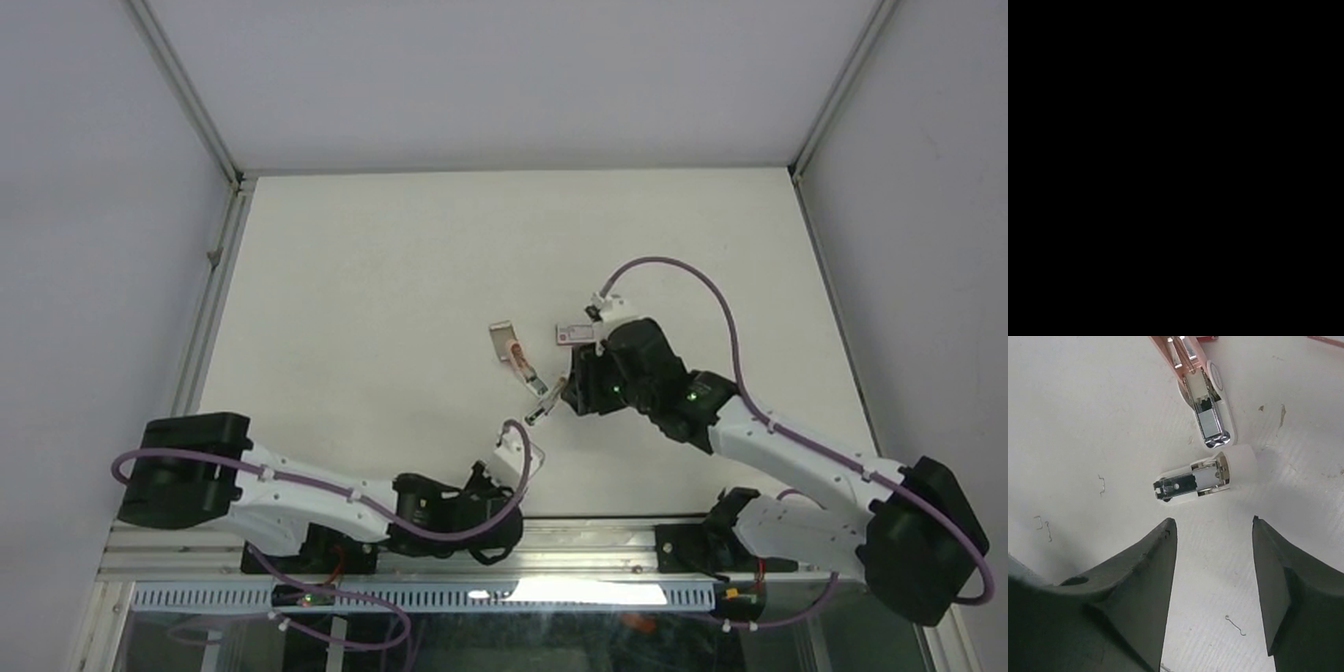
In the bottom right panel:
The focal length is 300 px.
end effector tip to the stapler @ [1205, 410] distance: 98 millimeters
